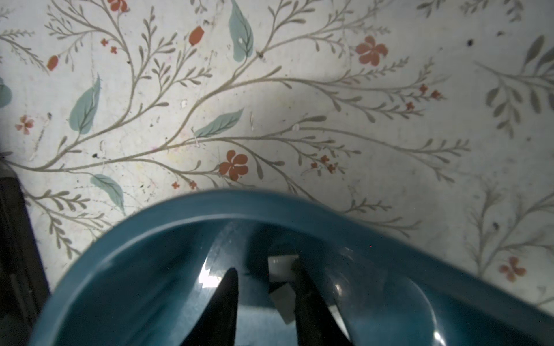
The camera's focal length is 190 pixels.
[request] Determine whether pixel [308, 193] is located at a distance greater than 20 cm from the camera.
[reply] no
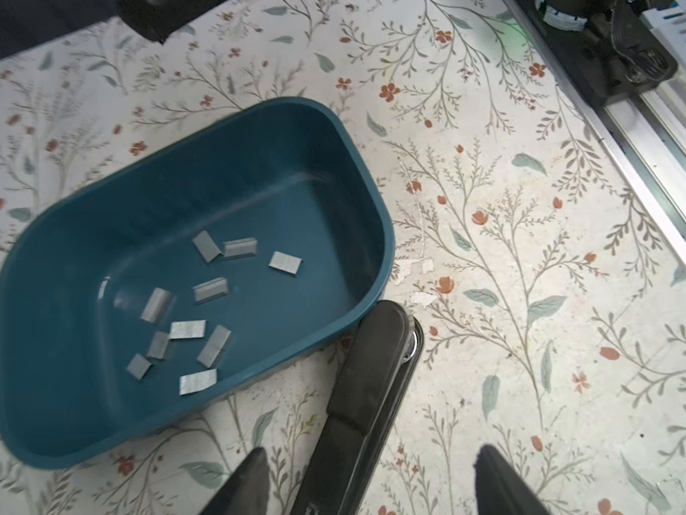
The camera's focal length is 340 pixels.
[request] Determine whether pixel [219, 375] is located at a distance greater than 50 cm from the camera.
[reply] no
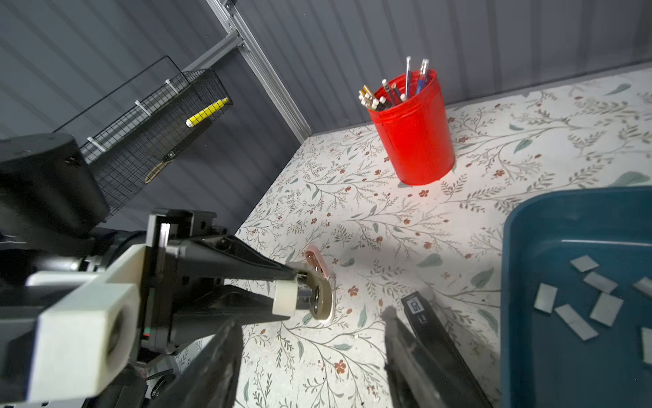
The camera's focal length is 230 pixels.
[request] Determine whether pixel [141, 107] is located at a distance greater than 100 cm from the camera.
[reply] no
